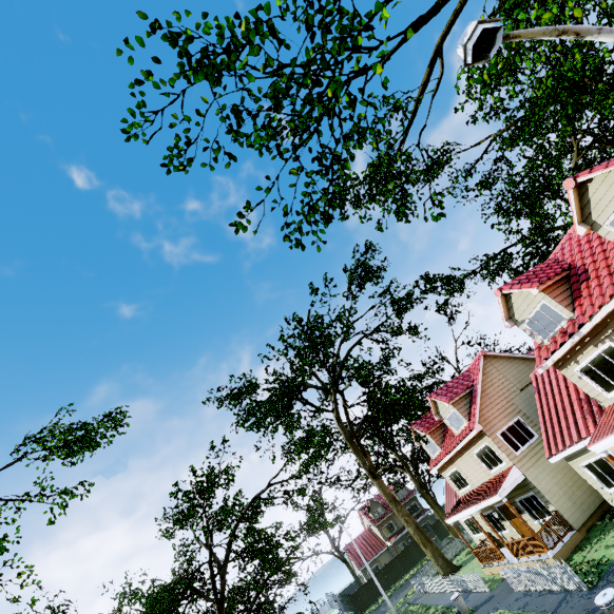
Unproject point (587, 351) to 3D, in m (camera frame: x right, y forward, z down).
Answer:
(10.33, 12.24, 1.66)

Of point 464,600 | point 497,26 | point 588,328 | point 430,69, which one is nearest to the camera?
point 497,26

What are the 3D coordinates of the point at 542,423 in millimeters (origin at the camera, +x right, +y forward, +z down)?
(12158, 17125, 6005)

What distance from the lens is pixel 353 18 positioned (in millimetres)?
4699

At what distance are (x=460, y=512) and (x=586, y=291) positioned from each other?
1596 centimetres

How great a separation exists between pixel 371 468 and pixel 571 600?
2068 centimetres

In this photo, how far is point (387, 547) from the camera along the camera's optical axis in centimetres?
4982

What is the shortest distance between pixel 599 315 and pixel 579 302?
121 cm

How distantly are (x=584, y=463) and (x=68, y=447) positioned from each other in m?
28.7

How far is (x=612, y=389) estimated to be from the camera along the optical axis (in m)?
12.0

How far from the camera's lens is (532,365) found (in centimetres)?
2187

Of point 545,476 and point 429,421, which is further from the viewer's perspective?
point 429,421

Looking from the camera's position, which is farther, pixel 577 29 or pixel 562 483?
pixel 562 483

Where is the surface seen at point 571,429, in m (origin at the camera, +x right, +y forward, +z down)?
(11.88, 14.91, 5.52)

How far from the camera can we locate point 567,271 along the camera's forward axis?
43.8 feet

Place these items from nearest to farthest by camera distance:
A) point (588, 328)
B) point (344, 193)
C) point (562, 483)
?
point (588, 328), point (344, 193), point (562, 483)

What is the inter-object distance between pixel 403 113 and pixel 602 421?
12922 millimetres

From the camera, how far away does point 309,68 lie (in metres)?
6.47

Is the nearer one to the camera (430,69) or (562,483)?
(430,69)

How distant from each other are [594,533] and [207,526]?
18148mm

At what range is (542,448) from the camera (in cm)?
1840

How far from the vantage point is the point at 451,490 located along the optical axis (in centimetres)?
2766

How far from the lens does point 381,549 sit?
163ft
